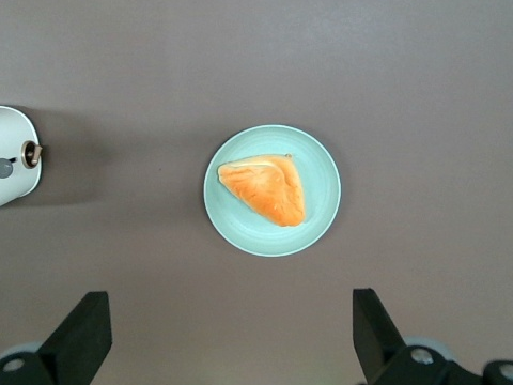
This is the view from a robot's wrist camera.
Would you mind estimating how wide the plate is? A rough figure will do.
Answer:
20 cm.
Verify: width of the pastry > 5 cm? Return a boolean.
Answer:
True
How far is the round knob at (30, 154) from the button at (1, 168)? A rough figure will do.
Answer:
8 cm.
